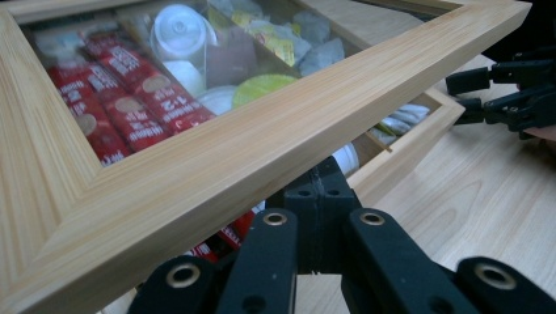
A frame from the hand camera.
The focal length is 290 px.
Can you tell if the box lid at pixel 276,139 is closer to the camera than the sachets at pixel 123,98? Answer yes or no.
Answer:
yes
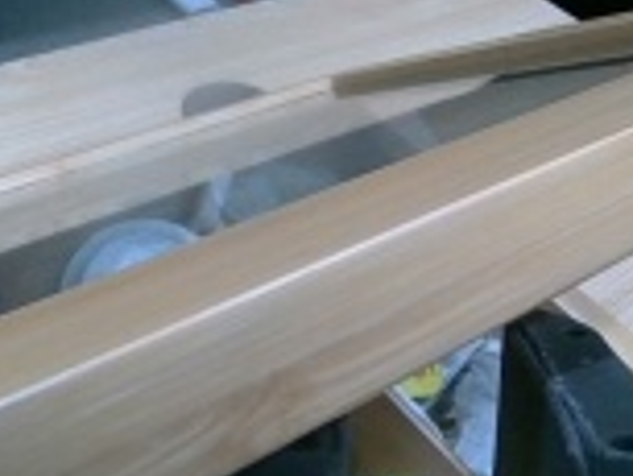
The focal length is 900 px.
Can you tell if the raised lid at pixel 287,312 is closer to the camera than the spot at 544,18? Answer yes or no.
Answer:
yes
